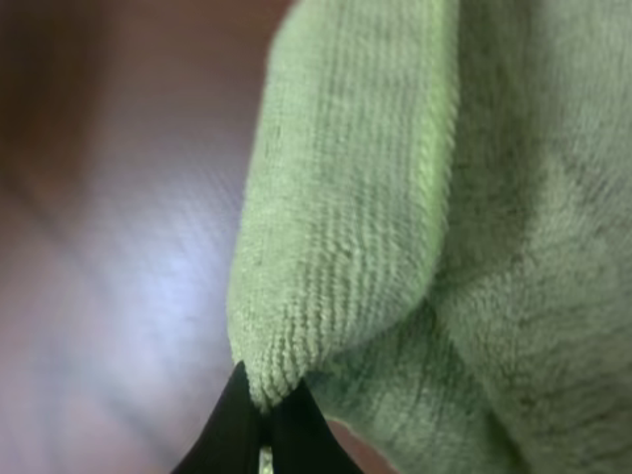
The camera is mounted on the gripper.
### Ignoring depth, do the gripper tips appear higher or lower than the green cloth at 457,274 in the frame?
Lower.

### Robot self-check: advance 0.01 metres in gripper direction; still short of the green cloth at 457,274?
yep

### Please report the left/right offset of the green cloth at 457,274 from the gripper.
2.1 inches to the right.

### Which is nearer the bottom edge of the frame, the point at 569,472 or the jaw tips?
The point at 569,472.

